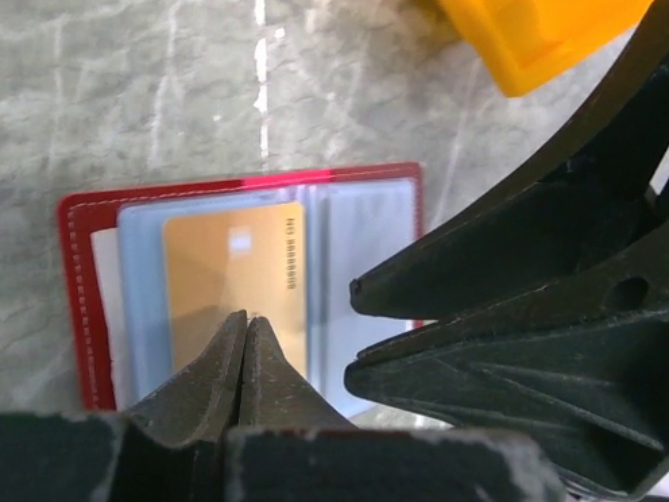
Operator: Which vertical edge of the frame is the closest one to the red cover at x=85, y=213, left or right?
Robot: Left
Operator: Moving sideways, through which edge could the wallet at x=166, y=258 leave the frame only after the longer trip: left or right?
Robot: Right
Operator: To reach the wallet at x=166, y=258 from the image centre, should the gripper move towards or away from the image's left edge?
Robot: Towards
